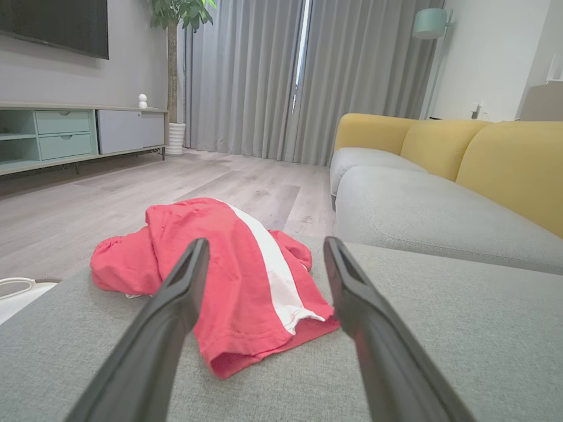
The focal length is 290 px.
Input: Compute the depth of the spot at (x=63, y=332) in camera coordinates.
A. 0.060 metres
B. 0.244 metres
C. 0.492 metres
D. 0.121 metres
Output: B. 0.244 metres
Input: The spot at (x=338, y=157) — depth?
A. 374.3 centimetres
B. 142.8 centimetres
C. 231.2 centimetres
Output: C. 231.2 centimetres
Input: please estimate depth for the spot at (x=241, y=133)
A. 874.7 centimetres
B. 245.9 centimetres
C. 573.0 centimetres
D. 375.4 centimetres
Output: D. 375.4 centimetres
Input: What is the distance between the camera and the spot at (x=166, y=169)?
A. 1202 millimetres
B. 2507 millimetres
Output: B. 2507 millimetres
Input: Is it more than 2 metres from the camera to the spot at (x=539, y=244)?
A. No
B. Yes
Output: A. No
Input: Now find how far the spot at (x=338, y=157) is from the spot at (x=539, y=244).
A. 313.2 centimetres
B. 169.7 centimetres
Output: B. 169.7 centimetres
